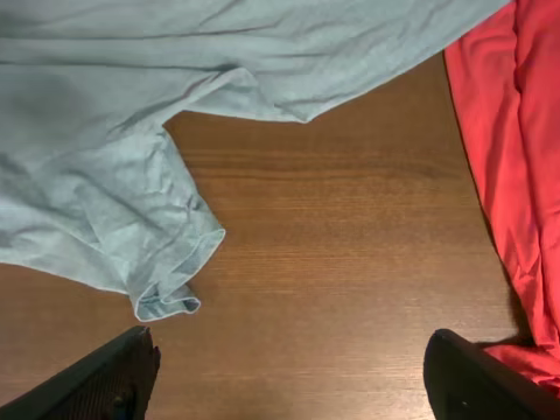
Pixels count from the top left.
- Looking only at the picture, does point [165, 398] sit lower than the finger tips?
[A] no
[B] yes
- [B]
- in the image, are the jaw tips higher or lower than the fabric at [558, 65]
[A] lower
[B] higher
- [A]
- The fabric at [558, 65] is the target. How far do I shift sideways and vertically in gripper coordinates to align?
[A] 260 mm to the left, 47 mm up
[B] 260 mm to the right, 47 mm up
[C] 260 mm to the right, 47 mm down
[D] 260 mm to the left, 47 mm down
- [B]
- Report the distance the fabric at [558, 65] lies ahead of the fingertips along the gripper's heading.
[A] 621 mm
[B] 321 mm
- [B]
